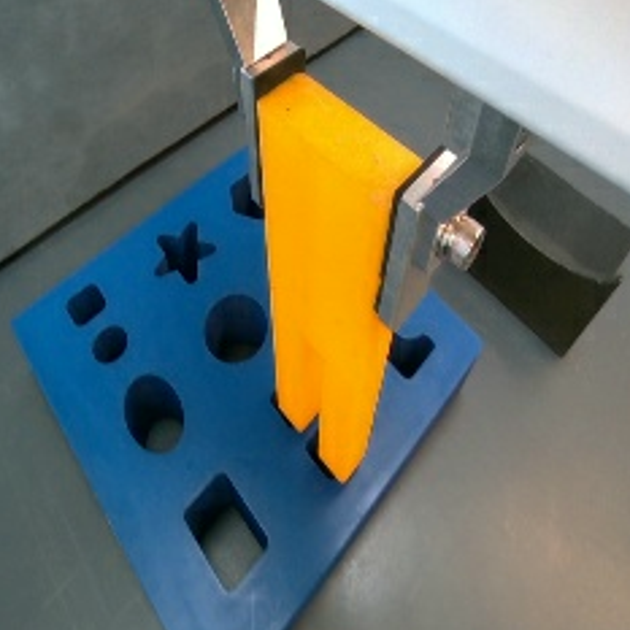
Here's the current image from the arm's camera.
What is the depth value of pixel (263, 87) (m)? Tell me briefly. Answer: Pixel (263, 87) has a depth from the camera of 0.132 m.
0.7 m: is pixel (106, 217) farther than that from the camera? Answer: No.
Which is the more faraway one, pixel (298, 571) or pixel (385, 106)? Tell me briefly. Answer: Of pixel (298, 571) and pixel (385, 106), the more remote from the camera is pixel (385, 106).
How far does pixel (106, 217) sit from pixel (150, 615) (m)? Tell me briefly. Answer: The straight-line distance between pixel (150, 615) and pixel (106, 217) is 0.263 m.
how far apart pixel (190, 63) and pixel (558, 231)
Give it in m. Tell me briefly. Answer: The 3D distance between pixel (190, 63) and pixel (558, 231) comes to 0.378 m.
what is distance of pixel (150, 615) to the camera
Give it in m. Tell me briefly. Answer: In this image, the depth of pixel (150, 615) is roughly 0.248 m.
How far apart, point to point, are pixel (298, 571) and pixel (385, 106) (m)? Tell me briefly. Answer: Between pixel (298, 571) and pixel (385, 106), the distance is 0.390 m.
